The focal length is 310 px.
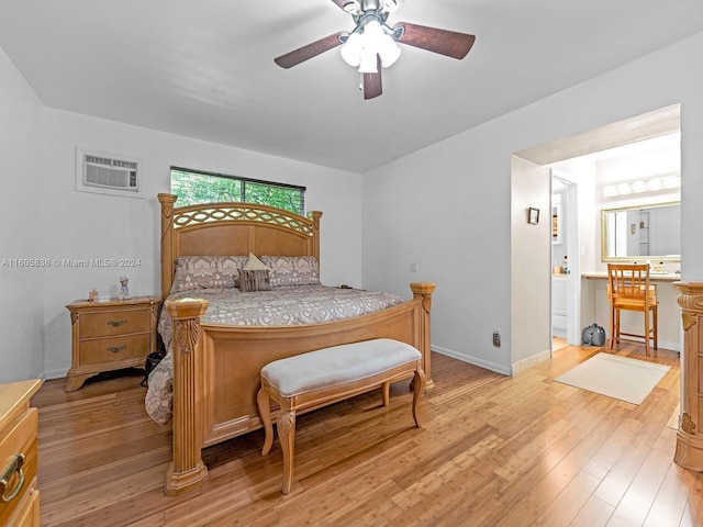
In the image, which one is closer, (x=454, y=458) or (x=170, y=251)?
(x=454, y=458)

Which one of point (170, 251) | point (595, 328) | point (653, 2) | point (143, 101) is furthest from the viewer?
point (595, 328)

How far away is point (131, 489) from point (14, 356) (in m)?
1.66

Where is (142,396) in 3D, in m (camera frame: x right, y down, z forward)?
(-1.66, 1.06, 2.43)

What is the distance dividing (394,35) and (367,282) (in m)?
3.53

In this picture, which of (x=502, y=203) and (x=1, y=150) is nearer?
(x=1, y=150)

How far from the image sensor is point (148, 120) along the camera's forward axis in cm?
302

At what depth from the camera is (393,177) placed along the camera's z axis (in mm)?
4297

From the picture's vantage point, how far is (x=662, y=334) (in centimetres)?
377

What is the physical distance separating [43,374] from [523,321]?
446 centimetres

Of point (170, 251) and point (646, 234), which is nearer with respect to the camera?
point (170, 251)

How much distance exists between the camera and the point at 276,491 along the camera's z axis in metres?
1.46

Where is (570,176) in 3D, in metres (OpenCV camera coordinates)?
(2.77, -1.11, 3.88)

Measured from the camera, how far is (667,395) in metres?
2.44

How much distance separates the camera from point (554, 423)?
206 centimetres

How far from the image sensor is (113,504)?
1373mm

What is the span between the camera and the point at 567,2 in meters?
1.66

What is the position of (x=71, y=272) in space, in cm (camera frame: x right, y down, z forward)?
(-264, 9, 289)

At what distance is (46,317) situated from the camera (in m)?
2.79

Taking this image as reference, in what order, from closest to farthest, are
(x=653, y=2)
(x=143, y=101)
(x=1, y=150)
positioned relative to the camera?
1. (x=653, y=2)
2. (x=1, y=150)
3. (x=143, y=101)

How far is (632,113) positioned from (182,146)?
4068 millimetres

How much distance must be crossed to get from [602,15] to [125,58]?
3005 millimetres

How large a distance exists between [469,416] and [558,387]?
1070mm
